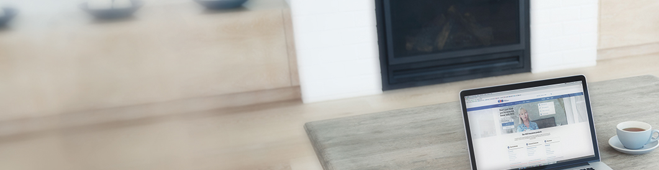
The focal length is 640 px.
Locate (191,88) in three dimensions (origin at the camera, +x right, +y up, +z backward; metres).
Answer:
(-0.73, -0.02, -3.48)

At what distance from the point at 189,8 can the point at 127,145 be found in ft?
2.81

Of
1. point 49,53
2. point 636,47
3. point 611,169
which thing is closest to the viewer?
point 611,169

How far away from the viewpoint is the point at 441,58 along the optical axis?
3691 millimetres

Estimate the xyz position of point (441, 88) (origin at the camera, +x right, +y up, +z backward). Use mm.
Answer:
(647, -18, -3657)

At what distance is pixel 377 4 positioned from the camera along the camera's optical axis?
3.51 meters

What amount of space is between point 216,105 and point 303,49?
56cm

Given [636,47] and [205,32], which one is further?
[636,47]

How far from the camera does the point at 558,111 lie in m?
1.26

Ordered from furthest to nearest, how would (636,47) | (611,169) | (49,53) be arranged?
(636,47)
(49,53)
(611,169)

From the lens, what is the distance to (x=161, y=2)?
3.69 meters

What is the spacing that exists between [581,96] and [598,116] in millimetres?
299

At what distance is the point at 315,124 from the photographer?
5.39 feet

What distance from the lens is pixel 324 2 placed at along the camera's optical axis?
3428mm

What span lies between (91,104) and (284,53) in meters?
1.02

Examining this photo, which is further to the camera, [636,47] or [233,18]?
[636,47]

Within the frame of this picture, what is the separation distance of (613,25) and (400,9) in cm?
140

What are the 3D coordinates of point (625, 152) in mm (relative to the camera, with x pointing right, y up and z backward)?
(614, -141, -1293)

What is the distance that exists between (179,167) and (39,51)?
1.04m

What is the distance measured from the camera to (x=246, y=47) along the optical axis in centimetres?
342

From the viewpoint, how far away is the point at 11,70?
3.22m

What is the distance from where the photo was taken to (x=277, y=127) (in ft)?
10.5
